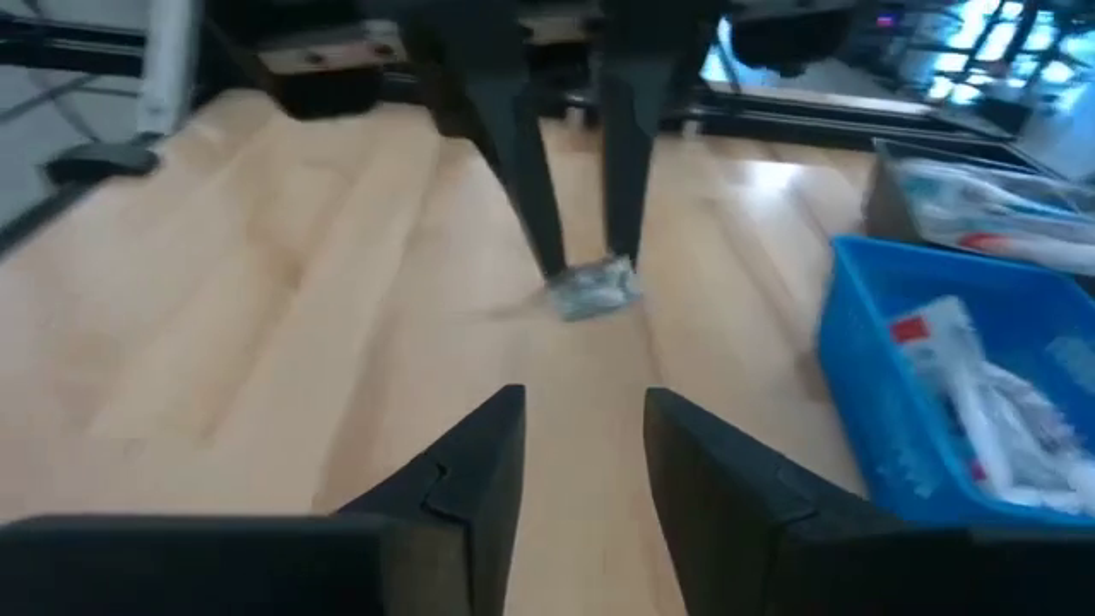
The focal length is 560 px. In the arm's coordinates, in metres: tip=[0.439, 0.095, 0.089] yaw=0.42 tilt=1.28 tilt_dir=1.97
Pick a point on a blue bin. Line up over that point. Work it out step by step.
Blue bin: at (1032, 310)
Spot straight below the gripper: below the picture
Gap right in the picture ≈ 0.224 m
Gap up in the picture ≈ 0.131 m
Picture right, in the arm's axes = (cos(yaw), sin(yaw)) = (cos(0.42), sin(0.42)) = (0.913, 0.408)
Picture up, in the arm's axes = (-sin(yaw), cos(yaw)) = (-0.408, 0.913)
Move = gap right · picture right + gap up · picture up = 0.224 · (0.913, 0.408) + 0.131 · (-0.408, 0.913) = (0.151, 0.211) m
Goal = tip + move = (0.439, 0.095) + (0.151, 0.211) = (0.590, 0.306) m
Length of the move = √(0.151² + 0.211²) = 0.259 m
Lined up already (within 0.02 m)? 0.259 ≥ 0.02, so no
